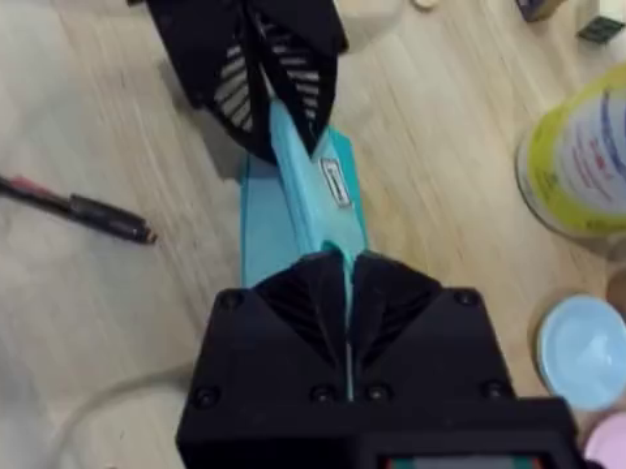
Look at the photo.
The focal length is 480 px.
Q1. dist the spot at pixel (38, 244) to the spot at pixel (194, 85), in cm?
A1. 15.8cm

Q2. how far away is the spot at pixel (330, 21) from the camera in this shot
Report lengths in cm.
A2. 24.1cm

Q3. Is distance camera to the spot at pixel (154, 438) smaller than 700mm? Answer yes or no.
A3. Yes

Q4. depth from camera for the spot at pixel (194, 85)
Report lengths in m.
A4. 0.234m

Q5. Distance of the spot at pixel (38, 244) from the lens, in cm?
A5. 31.0cm

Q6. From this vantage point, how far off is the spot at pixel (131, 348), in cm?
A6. 30.8cm

